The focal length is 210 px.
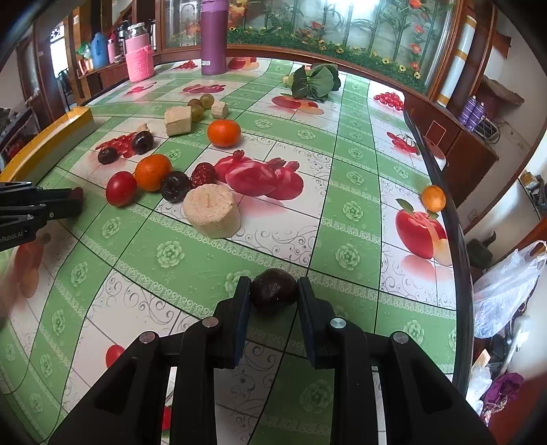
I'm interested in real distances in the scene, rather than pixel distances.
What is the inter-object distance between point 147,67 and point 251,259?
610mm

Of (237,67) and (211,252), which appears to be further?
(237,67)

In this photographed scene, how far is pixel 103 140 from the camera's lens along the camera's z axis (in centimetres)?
21.6

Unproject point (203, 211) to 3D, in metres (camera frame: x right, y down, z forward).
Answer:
(-0.044, -0.011, 0.131)

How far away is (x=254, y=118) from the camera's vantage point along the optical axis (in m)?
0.26

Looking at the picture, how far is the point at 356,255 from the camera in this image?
15.4 cm

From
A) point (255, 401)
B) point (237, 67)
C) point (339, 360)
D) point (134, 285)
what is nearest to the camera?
point (339, 360)

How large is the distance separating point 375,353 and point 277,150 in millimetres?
208

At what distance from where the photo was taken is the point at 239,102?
11.34 inches

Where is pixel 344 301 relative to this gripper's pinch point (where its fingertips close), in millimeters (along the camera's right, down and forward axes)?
(48, 13, 3)

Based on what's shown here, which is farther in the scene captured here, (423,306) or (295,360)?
(423,306)

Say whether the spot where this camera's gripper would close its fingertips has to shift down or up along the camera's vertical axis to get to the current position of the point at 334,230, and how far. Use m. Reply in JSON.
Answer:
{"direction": "up", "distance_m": 0.035}

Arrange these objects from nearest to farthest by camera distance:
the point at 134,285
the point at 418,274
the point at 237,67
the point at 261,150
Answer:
the point at 134,285, the point at 418,274, the point at 261,150, the point at 237,67

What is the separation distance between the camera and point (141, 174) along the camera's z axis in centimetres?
14.9

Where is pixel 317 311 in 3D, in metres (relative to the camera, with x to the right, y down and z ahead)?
(0.020, 0.037, 0.086)

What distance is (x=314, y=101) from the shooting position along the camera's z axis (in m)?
0.33

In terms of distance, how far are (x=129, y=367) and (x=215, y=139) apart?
20.7cm

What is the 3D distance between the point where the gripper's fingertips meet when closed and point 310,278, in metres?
0.03

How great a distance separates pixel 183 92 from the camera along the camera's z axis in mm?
312

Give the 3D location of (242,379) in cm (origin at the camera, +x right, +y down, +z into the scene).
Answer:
(-1.7, 8.6, 9.6)

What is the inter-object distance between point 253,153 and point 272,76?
1.089 ft

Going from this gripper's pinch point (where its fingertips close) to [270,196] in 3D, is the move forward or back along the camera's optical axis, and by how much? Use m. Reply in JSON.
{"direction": "forward", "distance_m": 0.049}

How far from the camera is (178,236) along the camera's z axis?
0.15 metres

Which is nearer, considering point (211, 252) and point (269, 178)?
point (211, 252)

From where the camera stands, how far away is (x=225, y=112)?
247mm

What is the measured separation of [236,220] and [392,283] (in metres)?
0.13

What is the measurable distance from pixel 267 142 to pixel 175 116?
0.11 meters
